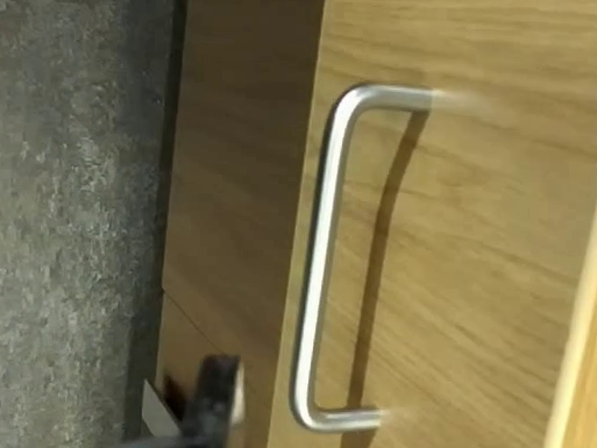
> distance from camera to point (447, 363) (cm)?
24.3
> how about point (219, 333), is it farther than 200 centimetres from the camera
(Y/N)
N
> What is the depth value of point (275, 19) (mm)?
681
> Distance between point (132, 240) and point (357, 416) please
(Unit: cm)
77.2
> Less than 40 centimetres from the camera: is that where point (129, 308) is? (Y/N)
N
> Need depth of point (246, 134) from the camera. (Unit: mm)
724
